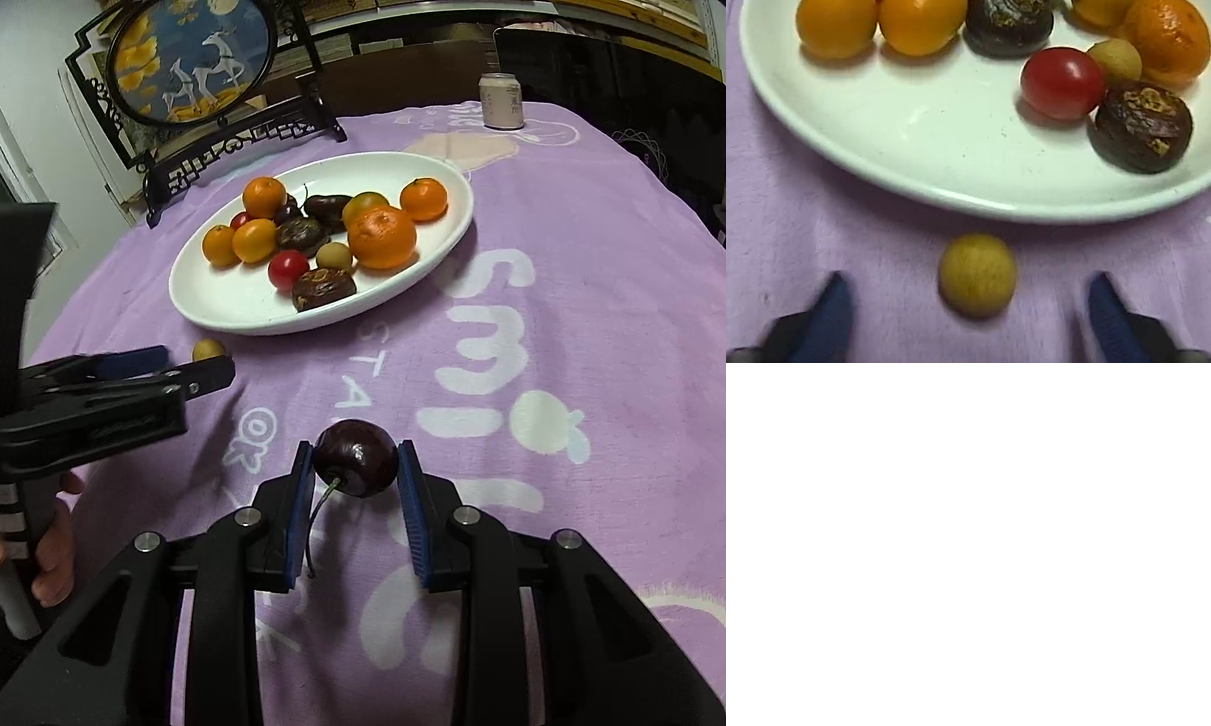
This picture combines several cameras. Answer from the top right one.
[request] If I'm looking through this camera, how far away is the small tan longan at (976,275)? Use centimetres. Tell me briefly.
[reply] About 11.9 cm from the camera.
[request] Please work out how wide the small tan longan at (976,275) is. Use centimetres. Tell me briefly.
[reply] 2.3 cm or so.
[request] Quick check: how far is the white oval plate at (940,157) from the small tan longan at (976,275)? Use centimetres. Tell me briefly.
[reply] 5.1 cm or so.
